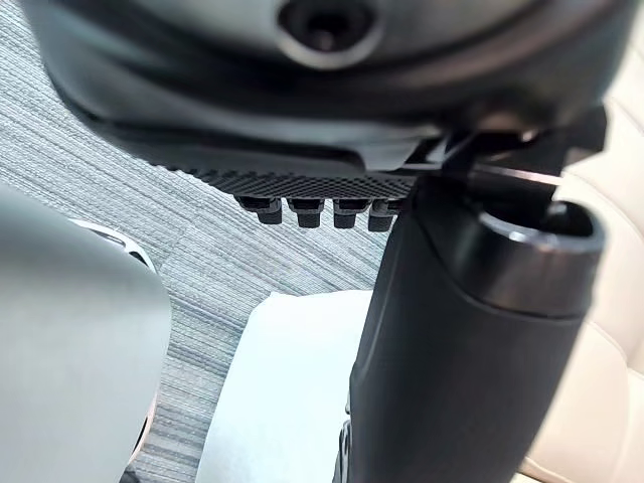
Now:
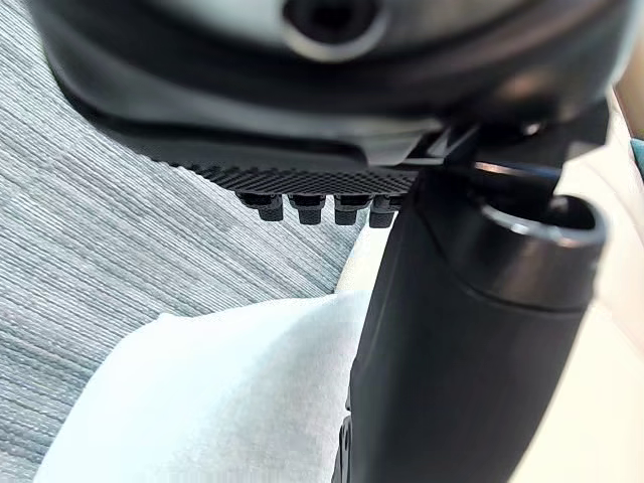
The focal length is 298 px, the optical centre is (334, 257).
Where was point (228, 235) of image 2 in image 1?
[307, 236]
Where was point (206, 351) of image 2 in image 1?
[308, 318]
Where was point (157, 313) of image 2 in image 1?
[269, 292]
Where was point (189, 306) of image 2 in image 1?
[286, 286]
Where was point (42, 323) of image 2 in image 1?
[212, 300]
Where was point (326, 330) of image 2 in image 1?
[368, 310]
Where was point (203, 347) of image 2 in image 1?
[306, 315]
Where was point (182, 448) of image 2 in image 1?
[306, 360]
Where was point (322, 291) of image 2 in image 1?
[374, 270]
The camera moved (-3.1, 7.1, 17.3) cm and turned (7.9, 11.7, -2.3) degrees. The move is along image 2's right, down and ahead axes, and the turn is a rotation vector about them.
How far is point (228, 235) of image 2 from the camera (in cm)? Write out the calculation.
In image 1: (307, 236)
Lens distortion: small
With the camera's turn undone = (307, 236) rotated by (-7.9, -11.7, 2.3) degrees = (244, 275)
Parallax in y = 275 - 235 = 40 px
Pixels from centre = 275 - 257 = 18 px
Depth = (focal length × move down - pixels from centre × move ahead) / parallax = (298 × 7.1 - 18 × 17.3) / 40 = (2115.8 - 311.4) / 40 = 1804.4 / 40 = 45.1 cm
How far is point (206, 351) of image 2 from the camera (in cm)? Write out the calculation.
In image 1: (308, 318)
Lens distortion: small
With the camera's turn undone = (308, 318) rotated by (-7.9, -11.7, 2.3) degrees = (239, 364)
Parallax in x = 239 - 206 = 33 px
Pixels from centre = 239 - 334 = -95 px
Depth = (focal length × move right - pixels from centre × move ahead) / parallax = (298 × (-3.1) - (-95) × 17.3) / 33 = (-923.8 - (-1643.5)) / 33 = 719.7 / 33 = 21.8 cm
